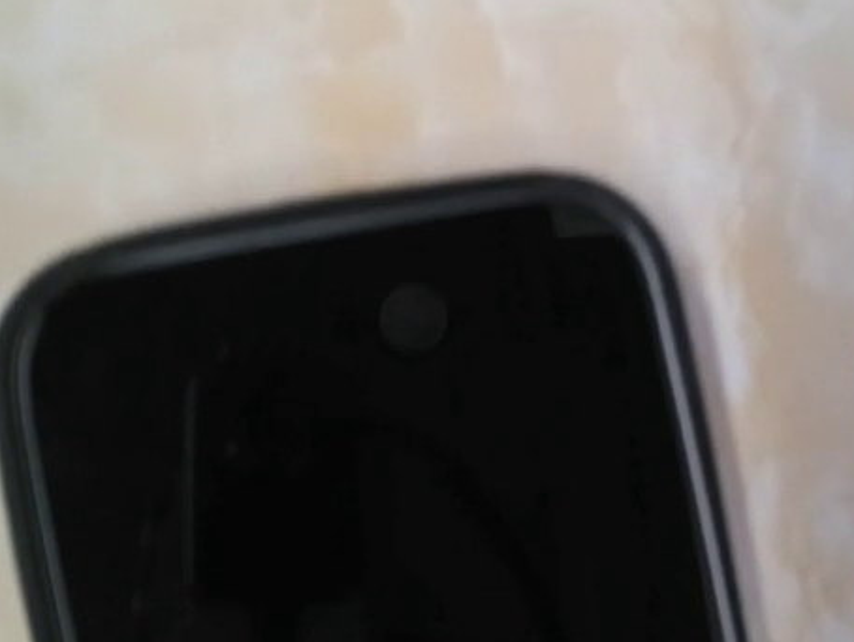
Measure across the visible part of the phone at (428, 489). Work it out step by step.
Real span ≈ 8.2 cm
Opposite edges: (16, 546), (712, 450)
Span in the image = √((712 − 16)² + (546 − 450)²) = 703 px
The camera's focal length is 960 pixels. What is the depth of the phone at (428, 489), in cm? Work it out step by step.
Distance = focal length × real span ÷ span in the image = 960 × 8.2 ÷ 703 = 11.2 cm
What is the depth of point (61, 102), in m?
0.105
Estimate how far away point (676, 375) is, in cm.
11.5
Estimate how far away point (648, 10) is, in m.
0.126
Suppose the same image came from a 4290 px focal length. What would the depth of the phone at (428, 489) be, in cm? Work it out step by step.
Distance = focal length × real span ÷ span in the image = 4290 × 8.2 ÷ 703 = 50.0 cm
